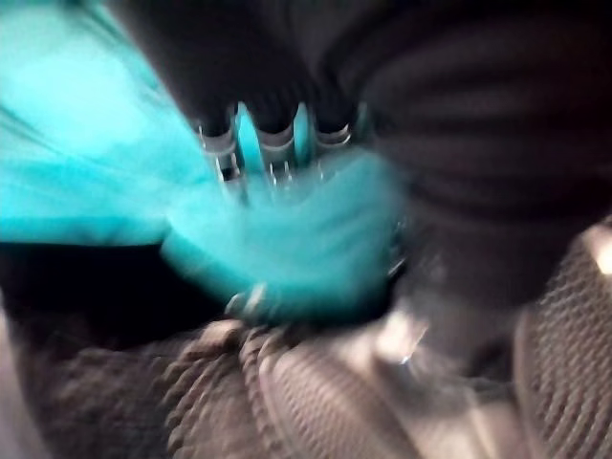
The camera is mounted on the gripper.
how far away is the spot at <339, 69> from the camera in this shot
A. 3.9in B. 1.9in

B

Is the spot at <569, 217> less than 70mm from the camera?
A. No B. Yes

B

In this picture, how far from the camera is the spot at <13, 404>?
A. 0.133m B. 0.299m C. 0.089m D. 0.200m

C

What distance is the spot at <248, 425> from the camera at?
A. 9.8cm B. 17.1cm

A

